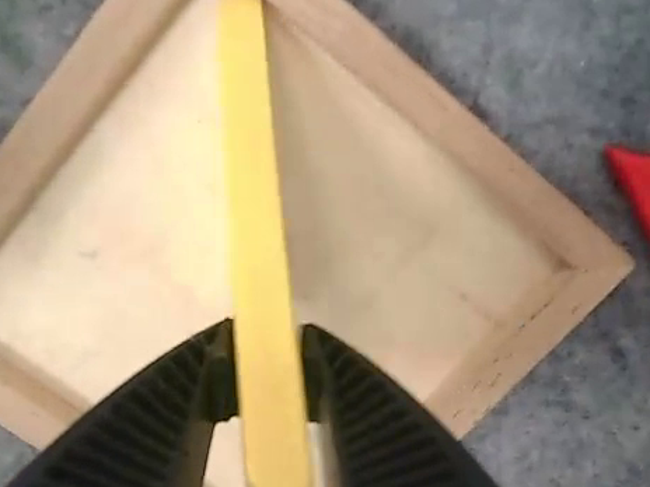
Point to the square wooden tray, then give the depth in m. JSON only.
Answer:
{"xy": [59, 126], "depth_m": 0.135}

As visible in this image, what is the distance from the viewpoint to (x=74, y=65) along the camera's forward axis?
13.2cm

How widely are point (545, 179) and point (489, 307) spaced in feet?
0.106

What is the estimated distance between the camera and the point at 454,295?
154 millimetres

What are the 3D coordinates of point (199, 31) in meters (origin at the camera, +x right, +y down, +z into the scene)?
(-0.027, -0.045, 0.134)

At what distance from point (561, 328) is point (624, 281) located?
0.020 meters

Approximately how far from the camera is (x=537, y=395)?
0.541 ft

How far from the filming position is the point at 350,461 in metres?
0.091

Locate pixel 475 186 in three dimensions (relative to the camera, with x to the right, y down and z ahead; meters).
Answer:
(0.034, -0.013, 0.146)

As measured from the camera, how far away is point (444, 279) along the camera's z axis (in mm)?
153

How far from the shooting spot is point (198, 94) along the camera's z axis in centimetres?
13.7

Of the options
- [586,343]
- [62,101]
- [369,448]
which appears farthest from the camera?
[586,343]

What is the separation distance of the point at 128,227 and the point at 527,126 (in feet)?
0.308

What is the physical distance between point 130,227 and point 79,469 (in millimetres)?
70

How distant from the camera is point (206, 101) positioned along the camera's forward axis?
138 millimetres

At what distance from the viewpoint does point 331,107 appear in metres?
0.139

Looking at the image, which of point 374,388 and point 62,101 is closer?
point 374,388

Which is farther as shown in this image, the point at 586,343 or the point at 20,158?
the point at 586,343
